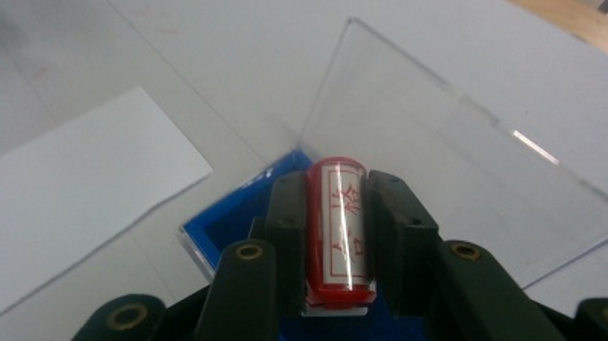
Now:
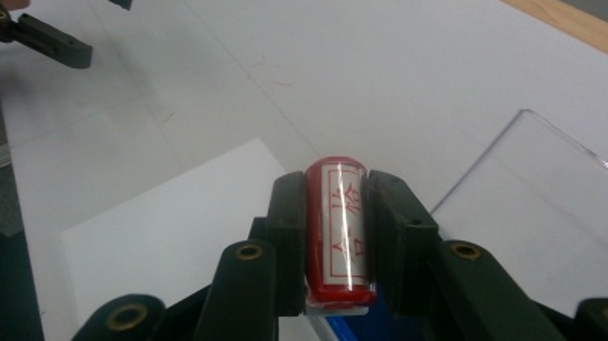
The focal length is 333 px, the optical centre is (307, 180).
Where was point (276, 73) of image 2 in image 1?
[161, 21]
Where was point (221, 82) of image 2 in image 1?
[100, 33]
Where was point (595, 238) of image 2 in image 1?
[456, 151]
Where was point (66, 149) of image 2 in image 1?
out of view
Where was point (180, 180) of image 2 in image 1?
[54, 134]
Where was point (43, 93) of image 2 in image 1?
out of view
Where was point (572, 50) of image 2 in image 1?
out of view
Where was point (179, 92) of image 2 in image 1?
[51, 45]
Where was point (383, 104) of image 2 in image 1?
[270, 45]
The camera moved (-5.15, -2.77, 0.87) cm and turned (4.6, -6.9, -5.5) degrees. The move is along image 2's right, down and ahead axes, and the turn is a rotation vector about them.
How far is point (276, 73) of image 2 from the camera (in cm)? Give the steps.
In image 1: (161, 21)
Lens distortion: small
Corrected for the turn = (161, 21) rotated by (-4.6, 6.9, 5.5) degrees = (224, 48)
Disparity in x = 224 - 276 = -52 px
Pixels from centre = 224 - 307 = -83 px
Depth = (focal length × move right - pixels from centre × move ahead) / disparity = (333 × (-5.15) - (-83) × 0.87) / (-52) = (-1714.95 - (-72.21)) / (-52) = -1642.74 / (-52) = 31.6 cm
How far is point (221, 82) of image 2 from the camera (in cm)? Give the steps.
In image 1: (100, 33)
Lens distortion: small
Corrected for the turn = (100, 33) rotated by (-4.6, 6.9, 5.5) degrees = (169, 56)
Disparity in x = 169 - 221 = -52 px
Pixels from centre = 169 - 307 = -138 px
Depth = (focal length × move right - pixels from centre × move ahead) / disparity = (333 × (-5.15) - (-138) × 0.87) / (-52) = (-1714.95 - (-120.06)) / (-52) = -1594.89 / (-52) = 30.7 cm
